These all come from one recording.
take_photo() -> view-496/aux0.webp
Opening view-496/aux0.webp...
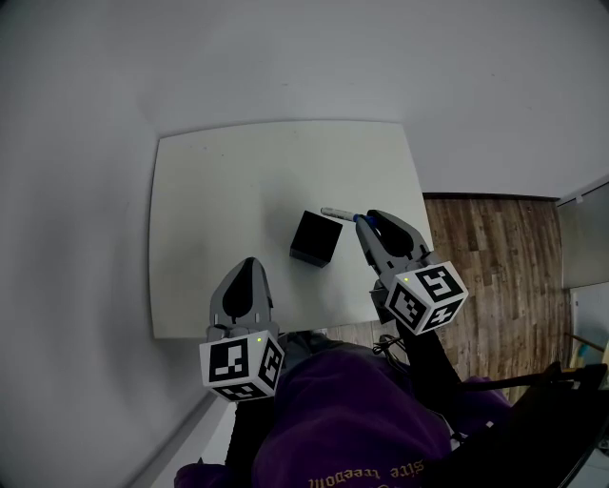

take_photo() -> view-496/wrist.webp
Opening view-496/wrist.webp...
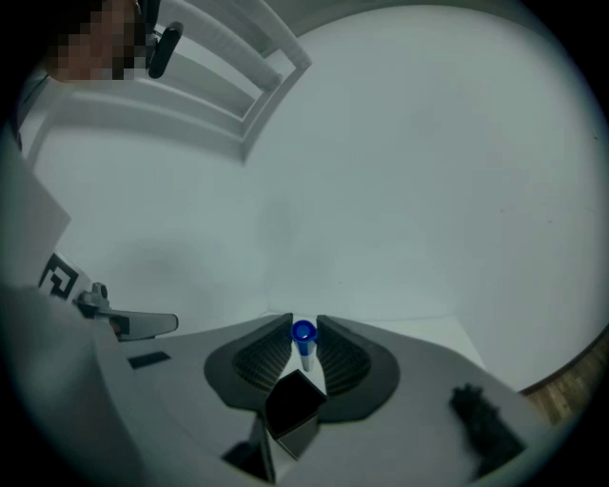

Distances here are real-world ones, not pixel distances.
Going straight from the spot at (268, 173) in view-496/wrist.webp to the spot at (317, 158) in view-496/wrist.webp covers 249 mm.
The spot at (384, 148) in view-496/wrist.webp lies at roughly 384 mm from the camera.
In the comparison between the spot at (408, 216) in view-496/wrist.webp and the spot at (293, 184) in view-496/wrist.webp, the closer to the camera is the spot at (408, 216) in view-496/wrist.webp.
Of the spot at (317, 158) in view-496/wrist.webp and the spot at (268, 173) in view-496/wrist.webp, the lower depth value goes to the spot at (317, 158) in view-496/wrist.webp.
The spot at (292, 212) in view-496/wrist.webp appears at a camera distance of 581 mm.
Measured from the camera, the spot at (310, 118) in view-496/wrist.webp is 492 mm away.
